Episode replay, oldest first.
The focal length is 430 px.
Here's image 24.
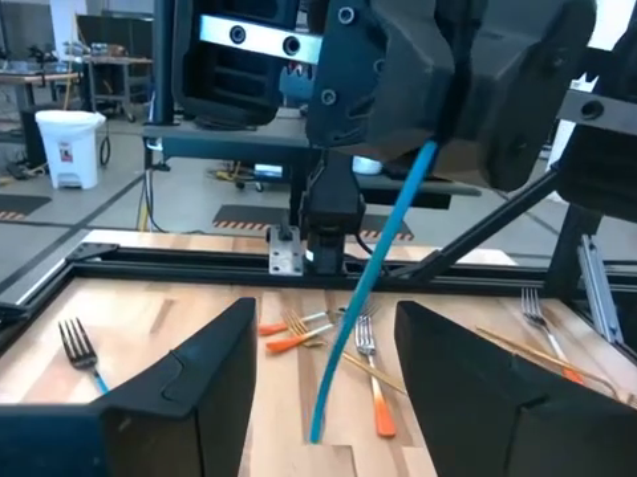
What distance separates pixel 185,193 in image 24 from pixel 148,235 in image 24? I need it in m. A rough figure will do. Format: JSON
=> {"estimate_m": 3.0}
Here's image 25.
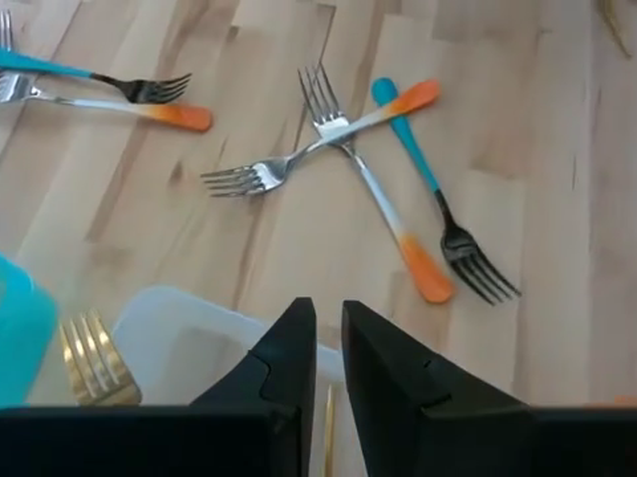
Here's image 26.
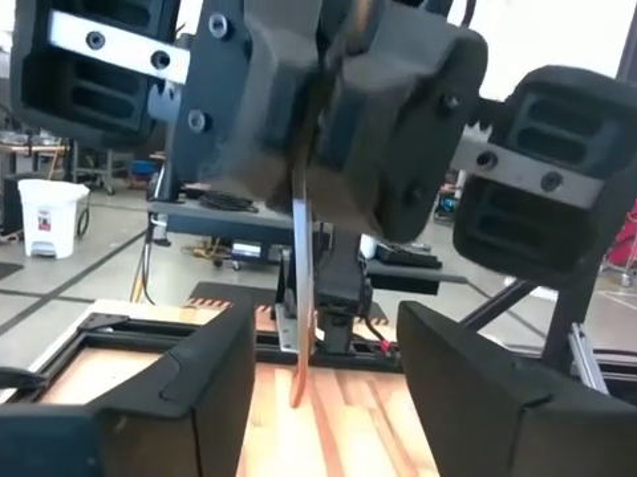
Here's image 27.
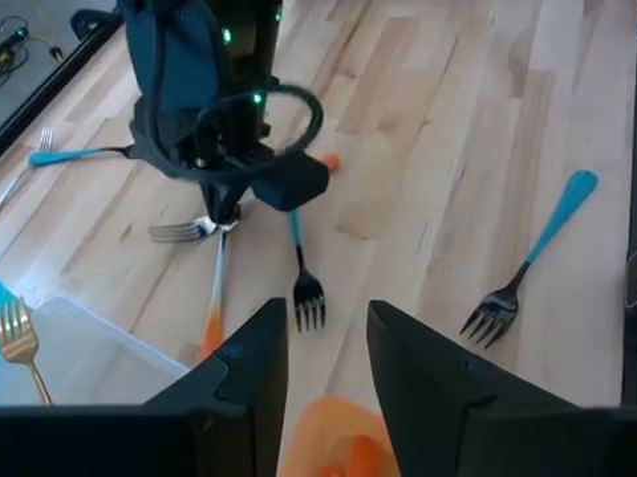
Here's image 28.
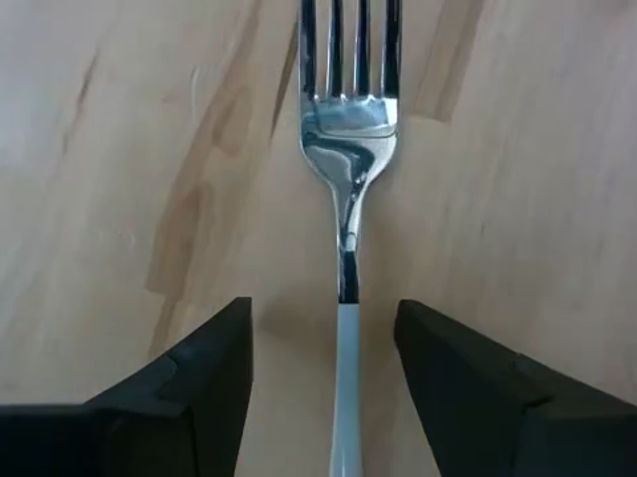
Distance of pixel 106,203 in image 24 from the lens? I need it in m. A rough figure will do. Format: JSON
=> {"estimate_m": 3.3}
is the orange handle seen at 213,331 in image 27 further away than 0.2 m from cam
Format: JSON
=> {"estimate": true}
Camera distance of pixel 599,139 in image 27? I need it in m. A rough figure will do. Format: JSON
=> {"estimate_m": 0.4}
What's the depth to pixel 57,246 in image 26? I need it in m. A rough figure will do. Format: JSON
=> {"estimate_m": 3.3}
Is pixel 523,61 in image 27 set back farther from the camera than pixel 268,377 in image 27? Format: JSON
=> {"estimate": true}
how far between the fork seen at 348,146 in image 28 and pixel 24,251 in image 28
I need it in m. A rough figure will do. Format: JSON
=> {"estimate_m": 0.1}
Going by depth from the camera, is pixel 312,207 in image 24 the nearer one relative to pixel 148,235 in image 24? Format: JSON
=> {"estimate": true}
